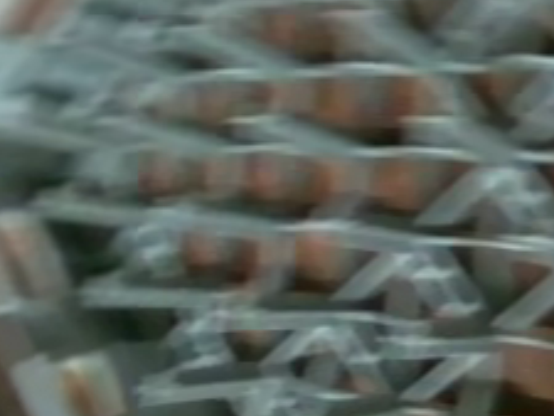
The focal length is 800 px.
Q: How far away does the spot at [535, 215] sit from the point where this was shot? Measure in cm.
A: Around 32.2 cm.
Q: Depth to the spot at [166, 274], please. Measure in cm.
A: Around 44.0 cm.
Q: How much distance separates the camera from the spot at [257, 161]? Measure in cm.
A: Around 41.4 cm.
